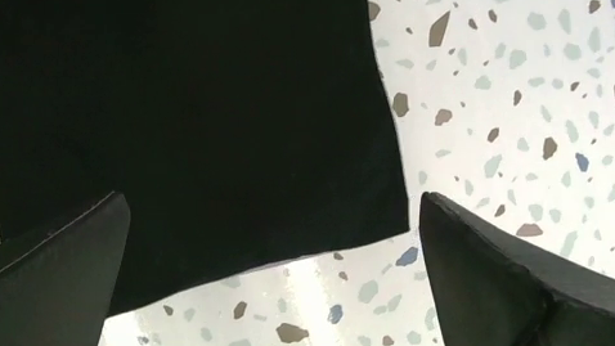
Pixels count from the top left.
The black cloth @ (180,62) sits 12.4 inches from the camera.
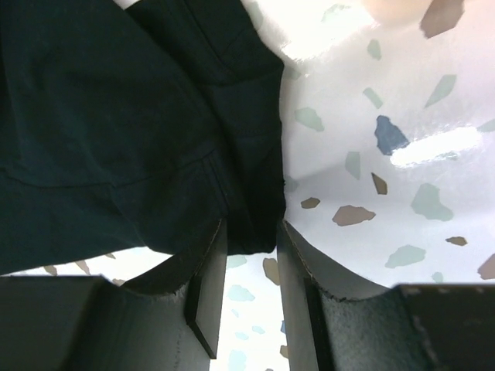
The black cloth @ (141,127) sits 6.1 inches from the camera.
